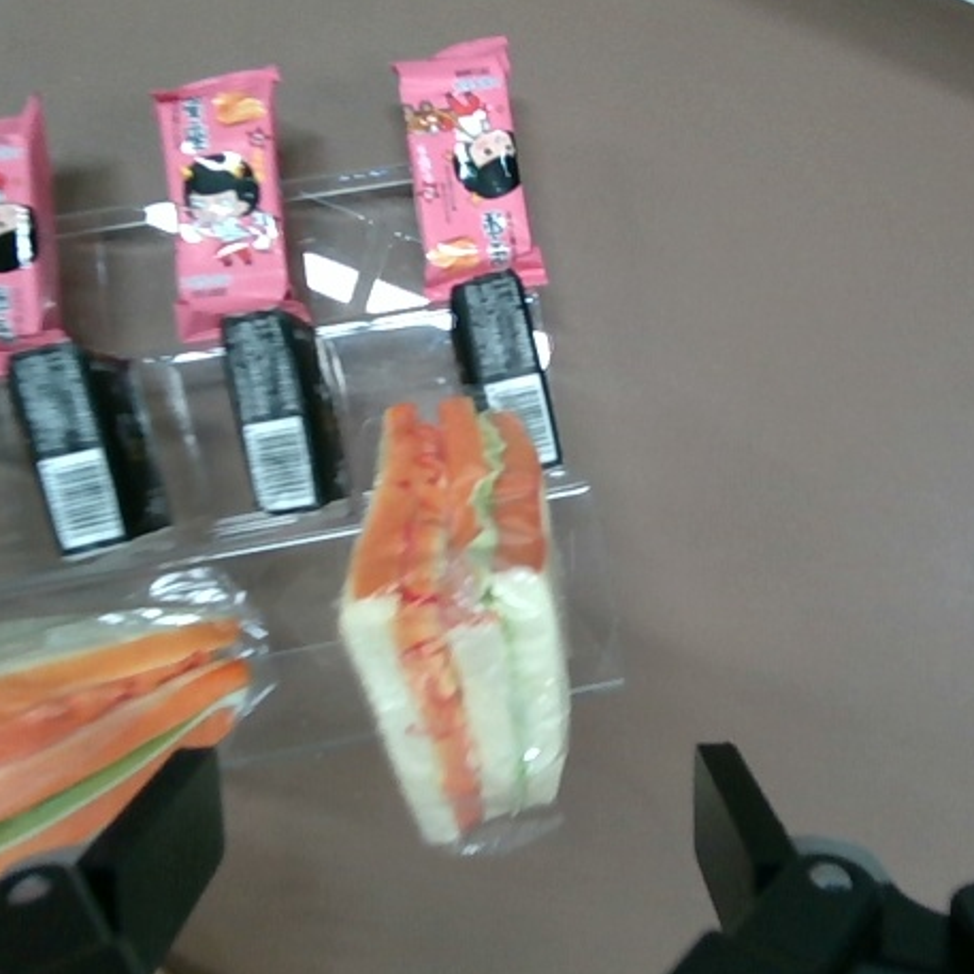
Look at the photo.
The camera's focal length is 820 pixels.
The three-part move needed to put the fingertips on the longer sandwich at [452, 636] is one centimetre to the left, one centimetre up and four centimetres forward.
